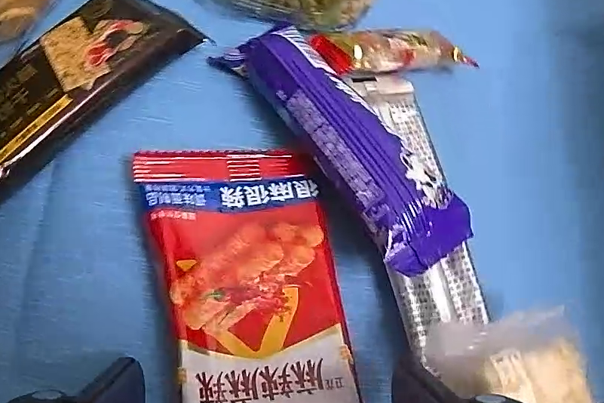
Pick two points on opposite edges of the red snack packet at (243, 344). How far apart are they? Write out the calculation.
Actual span ≈ 5.2 cm
Edges: (179, 354), (347, 329)
Apparent span = √((347 − 179)² + (354 − 329)²) = 170 px
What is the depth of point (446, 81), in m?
0.23
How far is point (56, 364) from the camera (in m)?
0.16
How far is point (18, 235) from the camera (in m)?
0.18
